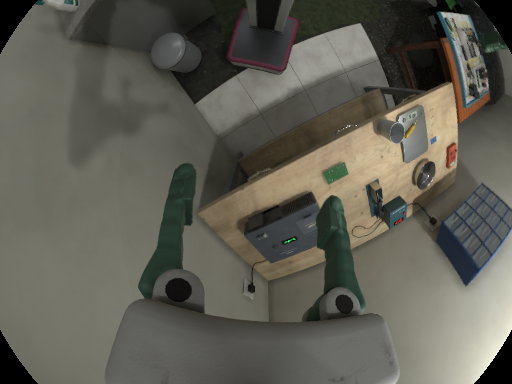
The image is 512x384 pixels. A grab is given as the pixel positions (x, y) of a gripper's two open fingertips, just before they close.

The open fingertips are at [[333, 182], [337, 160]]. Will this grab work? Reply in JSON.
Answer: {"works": true}

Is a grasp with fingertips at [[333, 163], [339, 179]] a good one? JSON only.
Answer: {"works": true}

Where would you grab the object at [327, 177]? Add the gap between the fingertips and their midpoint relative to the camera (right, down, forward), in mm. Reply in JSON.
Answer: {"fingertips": [[338, 158], [347, 176]], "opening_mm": 87, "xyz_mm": [321, -89, 584]}

